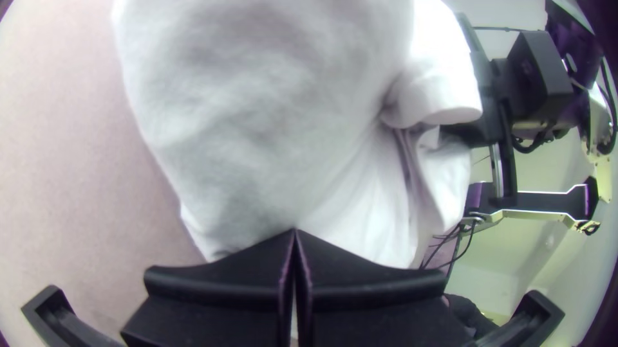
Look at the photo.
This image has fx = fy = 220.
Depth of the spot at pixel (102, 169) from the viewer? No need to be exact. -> 63 millimeters.
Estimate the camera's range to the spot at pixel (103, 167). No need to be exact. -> 63 millimeters.
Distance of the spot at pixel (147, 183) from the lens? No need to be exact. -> 77 millimeters.
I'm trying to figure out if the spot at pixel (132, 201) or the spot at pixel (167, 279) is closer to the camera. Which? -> The spot at pixel (167, 279).
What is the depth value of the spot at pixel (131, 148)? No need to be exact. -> 72 millimeters.
